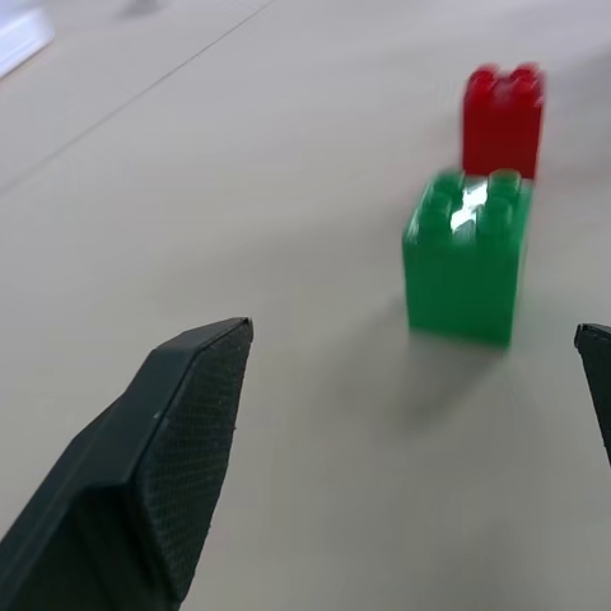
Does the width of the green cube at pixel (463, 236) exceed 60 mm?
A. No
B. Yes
A. No
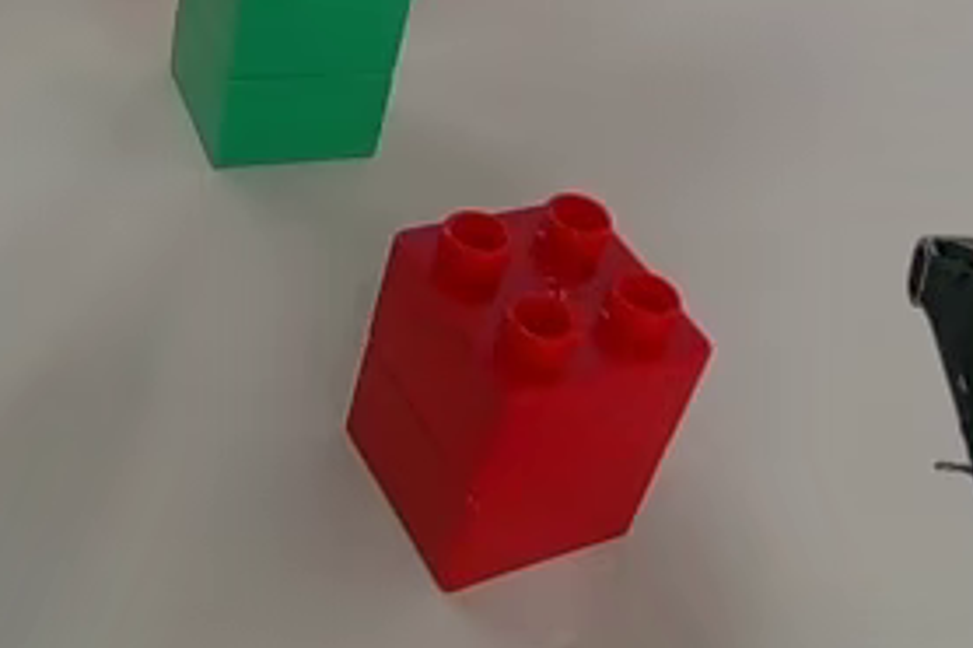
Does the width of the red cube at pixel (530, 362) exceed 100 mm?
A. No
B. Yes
A. No
